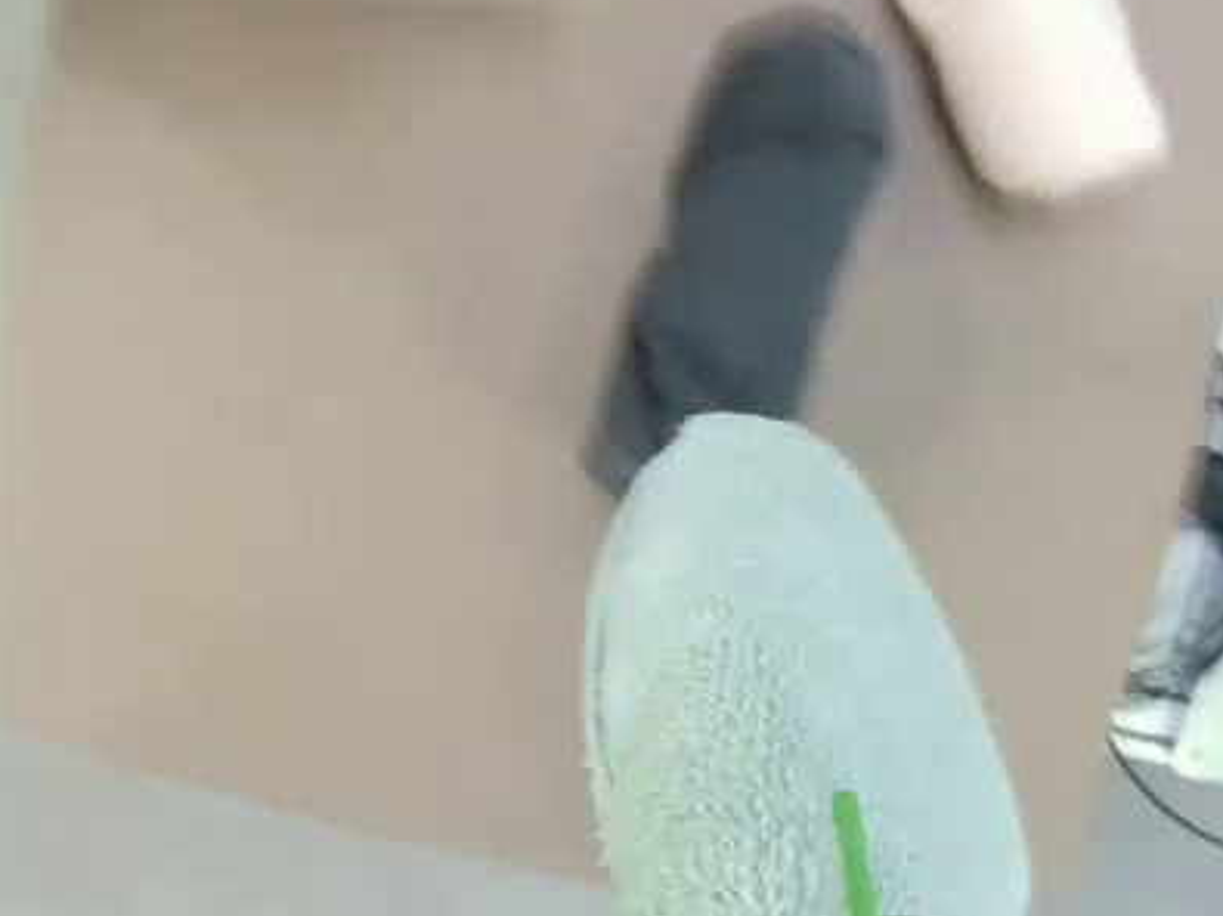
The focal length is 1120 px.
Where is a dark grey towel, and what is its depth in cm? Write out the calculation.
Pixel: (781, 165)
Edge pixels: (668, 235), (831, 294)
Span in the image = √((831 - 668)² + (294 - 235)²) = 173 px
Physical span ≈ 6.7 cm
Distance = focal length · physical span / span in the image = 1120 · 6.7 / 173 = 43.4 cm
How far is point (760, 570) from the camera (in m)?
0.175
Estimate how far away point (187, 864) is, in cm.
157.9
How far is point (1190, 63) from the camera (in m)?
0.436
